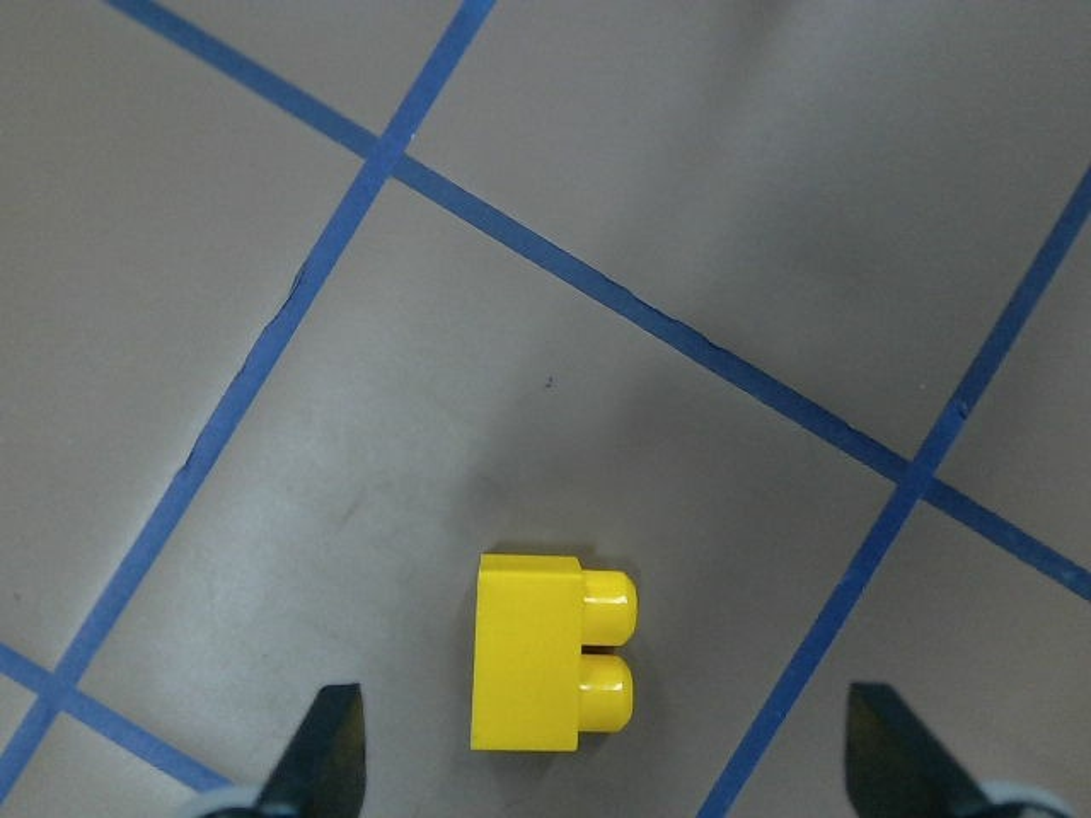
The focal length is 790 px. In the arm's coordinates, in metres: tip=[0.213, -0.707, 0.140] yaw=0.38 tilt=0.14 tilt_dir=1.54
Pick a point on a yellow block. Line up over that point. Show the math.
Yellow block: pixel (542, 691)
Spot straight below the gripper: (570, 581)
Error right in the picture ~ -0.010 m
Error up in the picture ~ -0.038 m
Picture right, in the arm's axes = (cos(yaw), sin(yaw)) = (cos(0.38), sin(0.38)) = (0.929, 0.371)
Picture up, in the arm's axes = (-sin(yaw), cos(yaw)) = (-0.371, 0.929)
Move = error right * picture right + error up * picture up = -0.010 * (0.929, 0.371) + (-0.038) * (-0.371, 0.929) = (0.005, -0.039) m
Goal = tip + move = (0.213, -0.707) + (0.005, -0.039) = (0.218, -0.746) m
Distance to move = sqrt(0.005**2 + (-0.039)**2) = 0.039 m
Lined up to begin with (within 0.02 m)? 0.039 >= 0.02, so no
